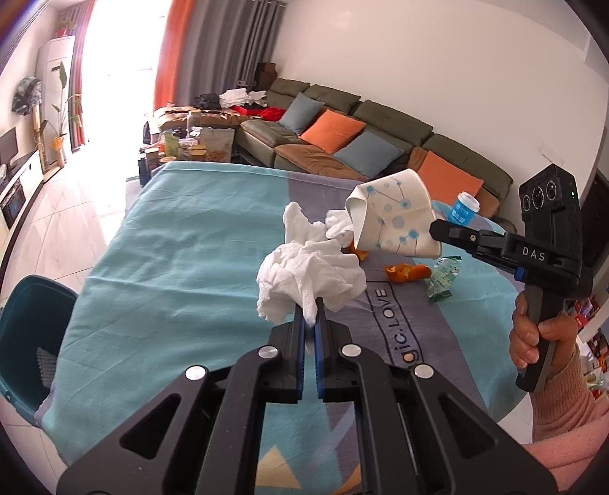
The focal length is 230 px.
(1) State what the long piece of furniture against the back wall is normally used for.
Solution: Sitting or lounging
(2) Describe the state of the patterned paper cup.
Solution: The patterned paper cup is squashed and tipped on its side.
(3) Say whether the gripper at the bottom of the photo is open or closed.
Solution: The gripper is closed, with its jaws pinched together on a white tissue.
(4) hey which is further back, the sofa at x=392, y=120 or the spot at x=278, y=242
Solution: It would be the sofa at x=392, y=120.
